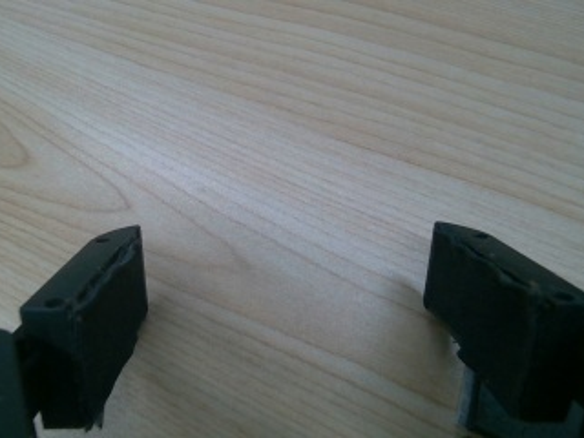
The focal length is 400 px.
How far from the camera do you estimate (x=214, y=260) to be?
0.111 metres

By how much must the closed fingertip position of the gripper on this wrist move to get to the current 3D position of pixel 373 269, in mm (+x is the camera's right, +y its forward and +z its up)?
(25, 2, -6)

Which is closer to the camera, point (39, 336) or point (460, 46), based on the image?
point (39, 336)

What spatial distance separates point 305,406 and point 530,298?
0.180 ft

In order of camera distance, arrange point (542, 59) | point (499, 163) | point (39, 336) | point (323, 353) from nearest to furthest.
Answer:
point (39, 336), point (323, 353), point (499, 163), point (542, 59)

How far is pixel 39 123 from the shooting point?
0.422ft

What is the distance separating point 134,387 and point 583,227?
136 mm

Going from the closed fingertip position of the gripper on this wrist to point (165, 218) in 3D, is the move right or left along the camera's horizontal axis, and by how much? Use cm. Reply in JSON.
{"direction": "left", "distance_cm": 3.6}

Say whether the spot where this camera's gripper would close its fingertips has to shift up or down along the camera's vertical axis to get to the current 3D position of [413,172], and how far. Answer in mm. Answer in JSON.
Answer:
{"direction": "up", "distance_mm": 24}

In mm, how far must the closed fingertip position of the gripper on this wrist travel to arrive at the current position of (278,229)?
8

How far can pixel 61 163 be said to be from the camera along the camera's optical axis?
4.78 inches

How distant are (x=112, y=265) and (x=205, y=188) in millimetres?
53

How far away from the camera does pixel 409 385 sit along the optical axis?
10.0 cm

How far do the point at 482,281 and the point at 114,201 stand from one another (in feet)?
0.327

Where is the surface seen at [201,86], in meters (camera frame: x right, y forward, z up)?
(-0.034, 0.144, 0.049)

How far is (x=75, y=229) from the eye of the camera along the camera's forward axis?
111mm

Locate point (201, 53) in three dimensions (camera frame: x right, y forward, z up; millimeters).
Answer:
(-36, 152, 65)

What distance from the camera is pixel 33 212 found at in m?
0.112

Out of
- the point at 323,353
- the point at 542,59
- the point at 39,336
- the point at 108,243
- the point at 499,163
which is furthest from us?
the point at 542,59

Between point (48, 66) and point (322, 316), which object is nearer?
point (322, 316)

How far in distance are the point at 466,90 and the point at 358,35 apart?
0.156 feet

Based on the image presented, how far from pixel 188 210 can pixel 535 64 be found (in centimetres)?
14.5

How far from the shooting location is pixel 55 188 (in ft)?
0.383

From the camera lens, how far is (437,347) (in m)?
0.105

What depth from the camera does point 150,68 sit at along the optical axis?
14.6 cm

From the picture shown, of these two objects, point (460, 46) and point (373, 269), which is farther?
point (460, 46)

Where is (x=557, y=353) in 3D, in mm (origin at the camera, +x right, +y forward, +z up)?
(42, 67, -21)
